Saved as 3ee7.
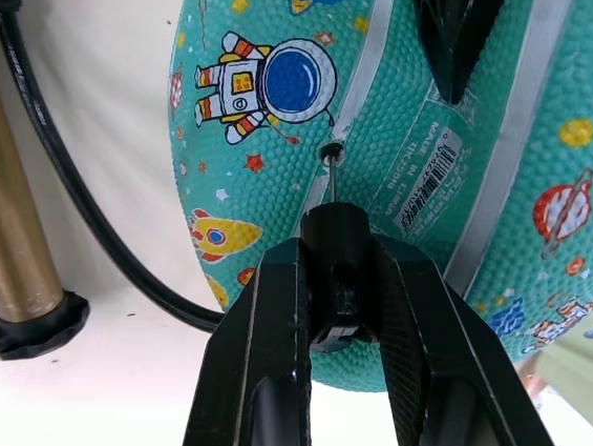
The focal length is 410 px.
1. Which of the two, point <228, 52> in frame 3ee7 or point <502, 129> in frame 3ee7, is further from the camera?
Looks like point <228, 52> in frame 3ee7.
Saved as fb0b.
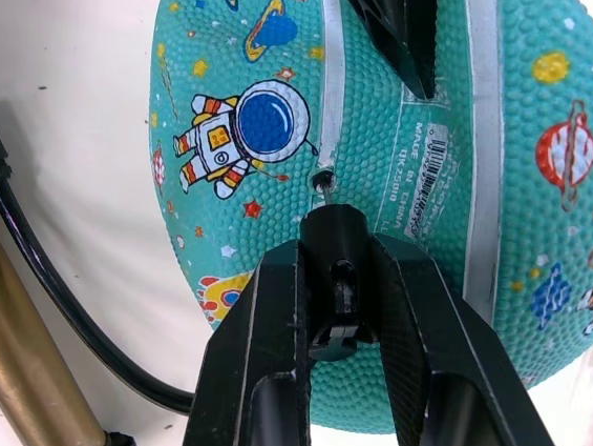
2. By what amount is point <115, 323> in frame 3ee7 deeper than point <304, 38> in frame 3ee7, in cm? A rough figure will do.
Roughly 13 centimetres farther from the camera.
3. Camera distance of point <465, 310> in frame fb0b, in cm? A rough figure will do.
It's about 7 centimetres away.
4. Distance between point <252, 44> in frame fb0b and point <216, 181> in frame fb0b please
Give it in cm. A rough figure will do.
Roughly 4 centimetres.
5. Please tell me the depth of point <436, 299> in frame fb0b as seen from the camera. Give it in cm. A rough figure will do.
Estimated at 7 centimetres.
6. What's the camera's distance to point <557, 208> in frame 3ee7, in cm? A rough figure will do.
The depth is 8 centimetres.
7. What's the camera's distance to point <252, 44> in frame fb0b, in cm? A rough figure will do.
Somewhere near 11 centimetres.
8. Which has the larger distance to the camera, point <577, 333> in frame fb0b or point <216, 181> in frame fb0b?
Farther: point <216, 181> in frame fb0b
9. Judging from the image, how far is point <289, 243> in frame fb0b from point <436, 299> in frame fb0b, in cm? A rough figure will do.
Approximately 4 centimetres.
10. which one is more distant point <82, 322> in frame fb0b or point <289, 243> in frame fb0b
The more distant is point <82, 322> in frame fb0b.
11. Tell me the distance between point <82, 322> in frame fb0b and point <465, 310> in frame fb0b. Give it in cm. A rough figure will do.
It comes to 17 centimetres.
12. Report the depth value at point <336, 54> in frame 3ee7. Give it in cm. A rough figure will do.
11 centimetres from the camera.
